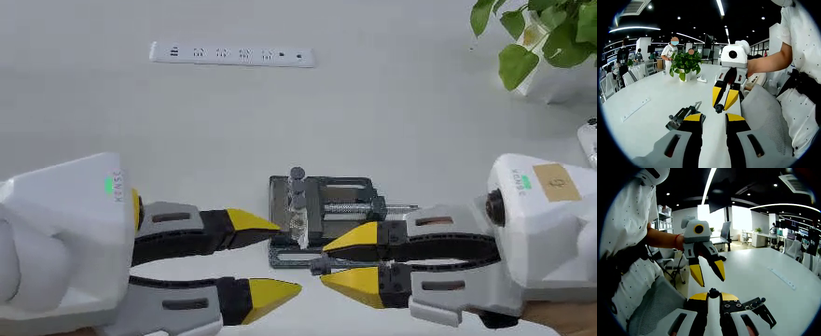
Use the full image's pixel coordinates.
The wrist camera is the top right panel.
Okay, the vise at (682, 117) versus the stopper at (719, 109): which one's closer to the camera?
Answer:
Closer: the stopper
